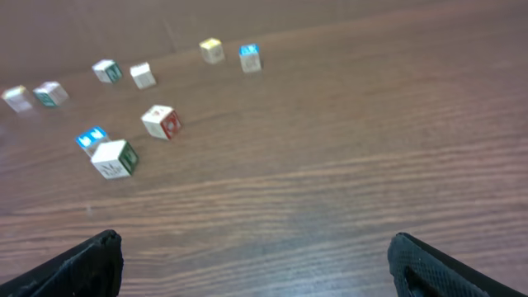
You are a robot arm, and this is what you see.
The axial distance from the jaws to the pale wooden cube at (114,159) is 18 cm.
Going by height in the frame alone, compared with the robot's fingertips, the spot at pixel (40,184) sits higher.
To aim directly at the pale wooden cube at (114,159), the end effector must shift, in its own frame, down.
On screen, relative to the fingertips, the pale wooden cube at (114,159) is higher.
